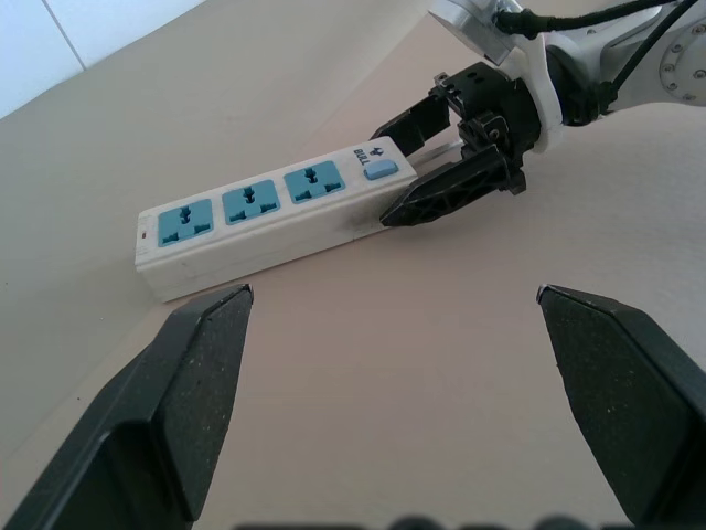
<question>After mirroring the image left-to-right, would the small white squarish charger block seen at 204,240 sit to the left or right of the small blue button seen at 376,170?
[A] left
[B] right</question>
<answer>B</answer>
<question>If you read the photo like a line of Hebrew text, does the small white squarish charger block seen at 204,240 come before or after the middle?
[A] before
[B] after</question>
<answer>B</answer>
